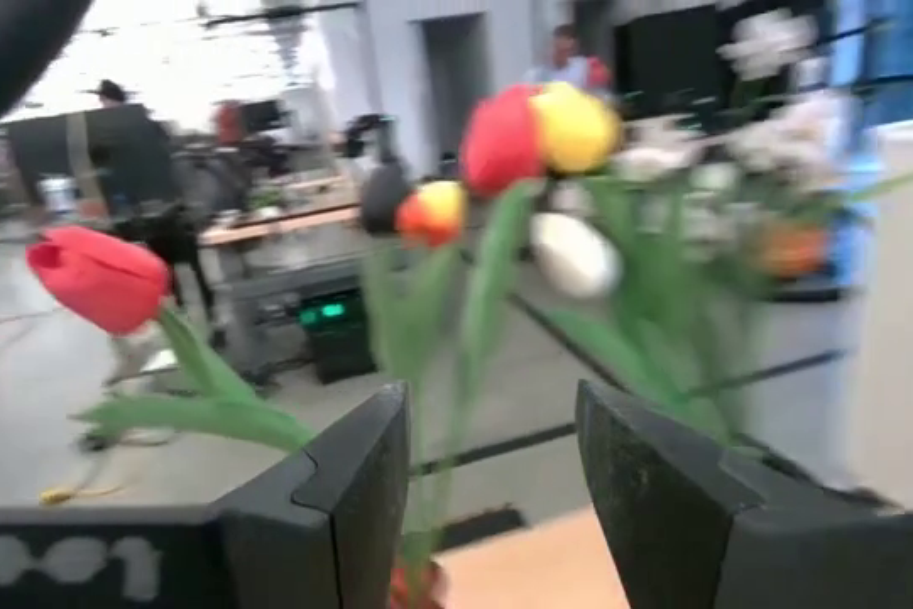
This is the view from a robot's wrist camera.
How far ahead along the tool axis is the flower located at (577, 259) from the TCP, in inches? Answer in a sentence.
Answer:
Moving straight along its axis, the tool tip reaches the level of the flower located at (577, 259) after 6.6 in.
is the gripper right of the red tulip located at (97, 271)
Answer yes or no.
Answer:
yes
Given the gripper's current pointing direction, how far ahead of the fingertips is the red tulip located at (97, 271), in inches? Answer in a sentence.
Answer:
Projected onto the approach axis, the distance from the fingertips to the red tulip located at (97, 271) comes to 3.8 in.
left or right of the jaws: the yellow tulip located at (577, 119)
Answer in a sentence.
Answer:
With respect to the fingers, the yellow tulip located at (577, 119) is located on the right.
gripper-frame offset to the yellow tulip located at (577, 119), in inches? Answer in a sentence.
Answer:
Using the gripper's own axes, the move from the fingertips to the yellow tulip located at (577, 119) is 2.0 in to the right, 2.0 in up and 7.3 in forward.
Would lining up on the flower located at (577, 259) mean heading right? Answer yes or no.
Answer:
yes
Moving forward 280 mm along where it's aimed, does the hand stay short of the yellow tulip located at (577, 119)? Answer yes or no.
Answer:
no
